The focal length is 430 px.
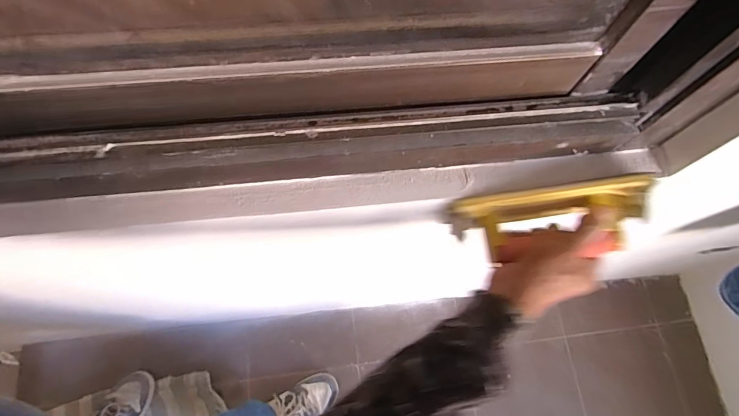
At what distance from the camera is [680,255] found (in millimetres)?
1061

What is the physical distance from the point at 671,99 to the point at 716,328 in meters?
1.338

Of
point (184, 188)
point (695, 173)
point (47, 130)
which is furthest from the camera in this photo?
point (695, 173)

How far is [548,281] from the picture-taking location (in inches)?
14.75

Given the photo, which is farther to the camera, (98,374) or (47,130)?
(98,374)

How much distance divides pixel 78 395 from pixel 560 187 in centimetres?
133.5

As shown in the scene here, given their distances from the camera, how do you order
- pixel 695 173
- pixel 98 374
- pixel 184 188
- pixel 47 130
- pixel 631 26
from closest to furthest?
pixel 631 26
pixel 47 130
pixel 184 188
pixel 695 173
pixel 98 374

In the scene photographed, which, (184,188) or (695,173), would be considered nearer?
(184,188)

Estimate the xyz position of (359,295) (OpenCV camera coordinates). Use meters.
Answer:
(-0.029, 0.261, 1.278)

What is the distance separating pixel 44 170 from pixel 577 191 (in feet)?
1.492

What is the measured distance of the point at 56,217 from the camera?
1.217 feet

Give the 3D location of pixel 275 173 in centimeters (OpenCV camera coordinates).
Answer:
(-8.4, -3.1, 38.2)

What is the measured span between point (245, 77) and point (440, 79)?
14.4 centimetres

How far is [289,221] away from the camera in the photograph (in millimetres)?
402

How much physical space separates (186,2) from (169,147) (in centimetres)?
12.9

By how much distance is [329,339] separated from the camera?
1240mm

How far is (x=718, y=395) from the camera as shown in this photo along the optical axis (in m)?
1.291

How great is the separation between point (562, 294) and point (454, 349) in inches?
4.41

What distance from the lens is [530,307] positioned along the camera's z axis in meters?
0.366

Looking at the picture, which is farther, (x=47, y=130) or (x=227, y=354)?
(x=227, y=354)

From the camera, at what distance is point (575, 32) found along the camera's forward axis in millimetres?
308

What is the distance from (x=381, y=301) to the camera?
4.158 feet

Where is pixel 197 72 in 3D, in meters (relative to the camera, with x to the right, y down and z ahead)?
(-0.118, -0.093, 0.294)
